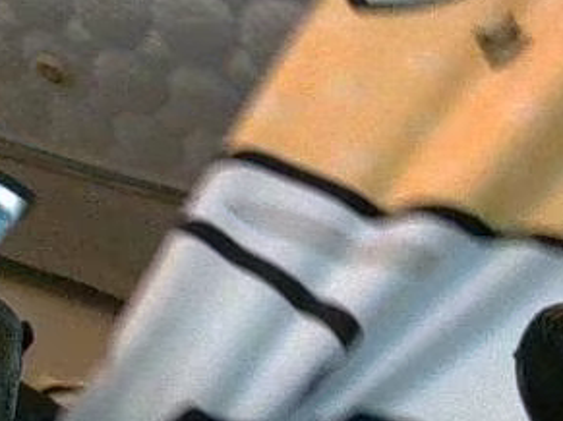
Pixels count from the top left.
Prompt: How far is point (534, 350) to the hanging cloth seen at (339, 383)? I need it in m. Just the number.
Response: 0.110

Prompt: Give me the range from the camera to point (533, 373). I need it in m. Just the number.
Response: 0.102

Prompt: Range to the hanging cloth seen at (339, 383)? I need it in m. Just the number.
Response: 0.207

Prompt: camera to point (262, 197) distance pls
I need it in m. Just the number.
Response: 0.217

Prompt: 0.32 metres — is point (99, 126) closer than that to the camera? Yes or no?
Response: no

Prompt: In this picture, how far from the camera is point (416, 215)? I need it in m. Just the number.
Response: 0.215

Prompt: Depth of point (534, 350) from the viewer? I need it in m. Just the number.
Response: 0.102

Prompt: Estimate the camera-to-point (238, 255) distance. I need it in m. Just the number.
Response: 0.207

